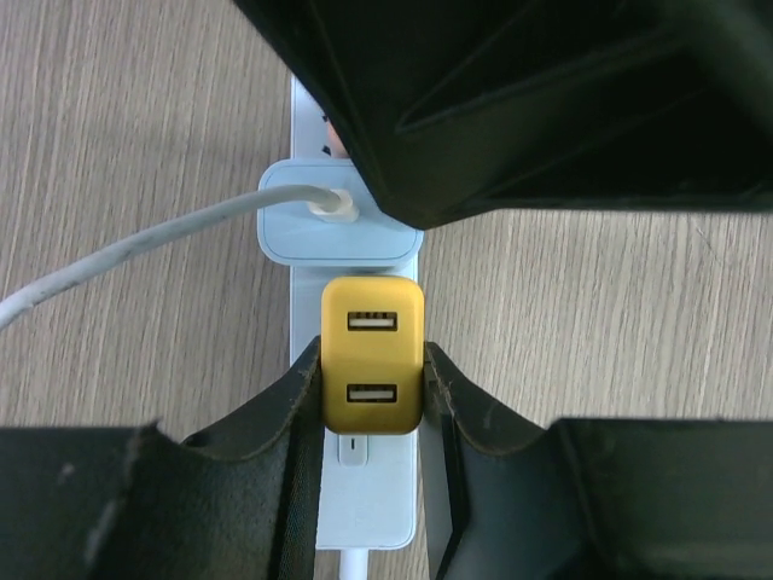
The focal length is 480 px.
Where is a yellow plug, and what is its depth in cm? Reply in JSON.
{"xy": [371, 347], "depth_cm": 11.8}
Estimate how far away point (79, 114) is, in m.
0.197
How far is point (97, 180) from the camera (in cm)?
19.6
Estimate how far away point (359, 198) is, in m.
0.119
